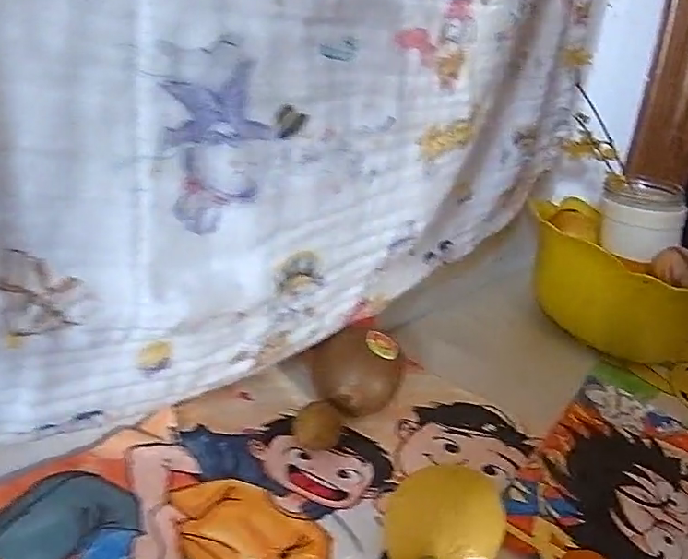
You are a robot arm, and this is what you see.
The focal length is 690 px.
* **lens-to-pixel (233,40) distance:** 23 centimeters
* **farthest of pixel (178,429) and pixel (673,255):** Pixel (673,255)
* **camera-nearest of pixel (528,138) and pixel (465,24):** Pixel (465,24)
* **measured distance pixel (673,255) to pixel (528,138):** 15 centimeters
* **d(pixel (175,544), pixel (465,24)):** 30 centimeters
* **range to pixel (155,457):** 31 centimeters
* **pixel (175,544) observed depth:** 27 centimeters
